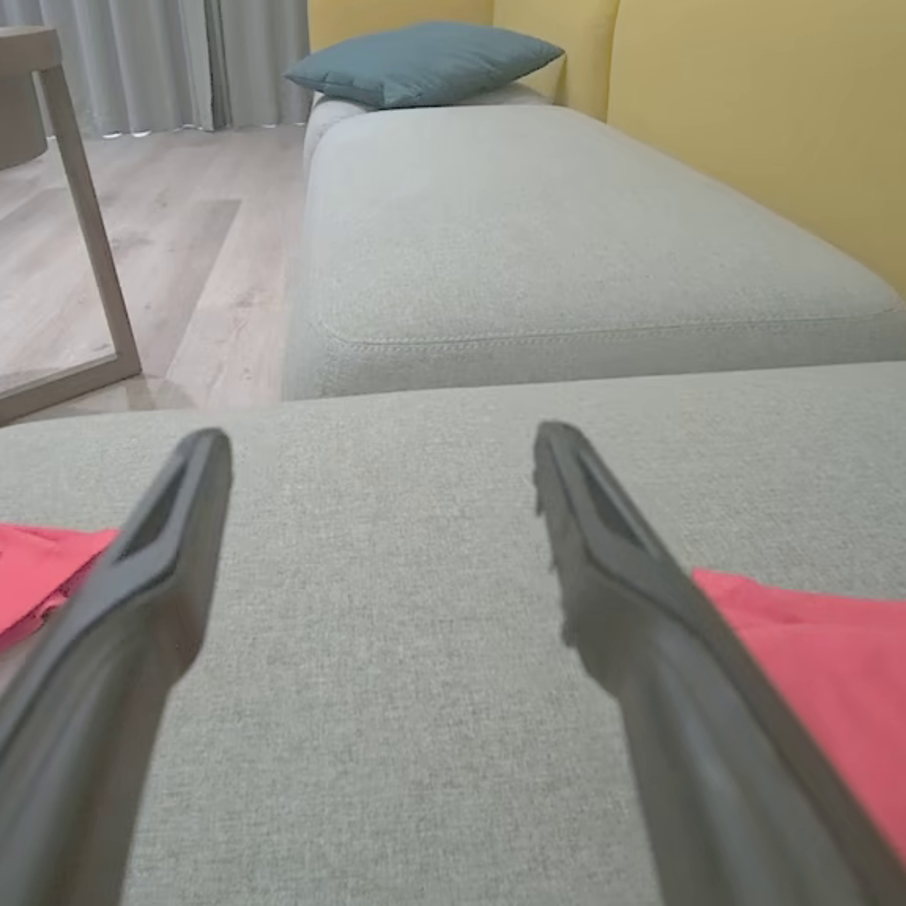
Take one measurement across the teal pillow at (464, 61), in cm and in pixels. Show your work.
Physical size ≈ 66.2 cm
Edges: (285, 76), (563, 53)
Size in the image = √((563 − 285)² + (76 − 53)²) = 279 px
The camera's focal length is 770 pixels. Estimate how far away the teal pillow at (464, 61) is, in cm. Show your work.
Distance = focal length × physical size / size in the image = 770 × 66.2 / 279 = 182.7 cm
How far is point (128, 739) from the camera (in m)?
0.07
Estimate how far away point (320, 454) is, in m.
0.42
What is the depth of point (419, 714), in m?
0.26
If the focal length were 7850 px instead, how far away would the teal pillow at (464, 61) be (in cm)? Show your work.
Distance = focal length × physical size / size in the image = 7850 × 66.2 / 279 = 1862.6 cm
